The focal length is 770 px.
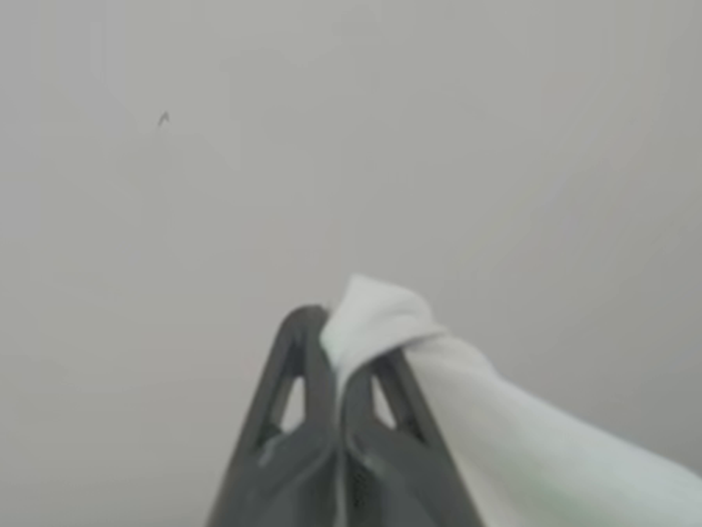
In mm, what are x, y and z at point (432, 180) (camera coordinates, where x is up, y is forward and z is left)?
(54, 500, -52)

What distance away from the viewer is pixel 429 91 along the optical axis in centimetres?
46.7

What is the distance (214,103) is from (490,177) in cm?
18.3

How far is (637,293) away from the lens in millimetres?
573

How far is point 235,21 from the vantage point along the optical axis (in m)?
0.432

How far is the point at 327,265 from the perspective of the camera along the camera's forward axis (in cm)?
52.3

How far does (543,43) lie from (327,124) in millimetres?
139

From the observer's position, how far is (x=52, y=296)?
20.32 inches

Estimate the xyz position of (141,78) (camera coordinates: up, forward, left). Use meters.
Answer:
(0.107, 0.441, 0.122)

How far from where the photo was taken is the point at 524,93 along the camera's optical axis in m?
0.477

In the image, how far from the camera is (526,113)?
48.4 cm

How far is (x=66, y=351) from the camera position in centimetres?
54.3

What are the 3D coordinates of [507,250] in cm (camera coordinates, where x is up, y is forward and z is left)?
(0.9, 53.8, -10.8)

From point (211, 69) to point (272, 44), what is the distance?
0.038 metres

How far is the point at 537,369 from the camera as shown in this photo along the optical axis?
60.0 centimetres
